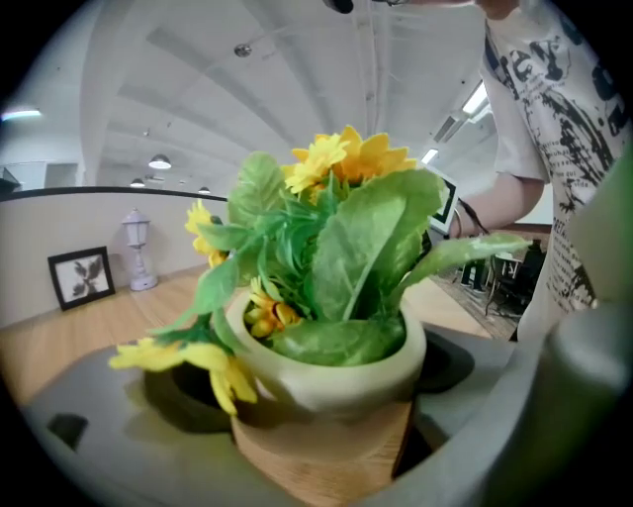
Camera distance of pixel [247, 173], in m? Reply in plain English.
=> Pixel [247, 173] has a depth from the camera of 0.099 meters.
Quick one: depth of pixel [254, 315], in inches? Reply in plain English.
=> Pixel [254, 315] is at a depth of 3.3 inches.
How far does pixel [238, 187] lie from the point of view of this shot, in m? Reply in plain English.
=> Looking through the camera, pixel [238, 187] is about 0.100 meters away.
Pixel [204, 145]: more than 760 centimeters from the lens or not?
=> No.
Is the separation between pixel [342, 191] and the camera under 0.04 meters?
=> No.
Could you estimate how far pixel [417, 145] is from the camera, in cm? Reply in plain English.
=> Pixel [417, 145] has a depth from the camera of 294.9 centimeters.
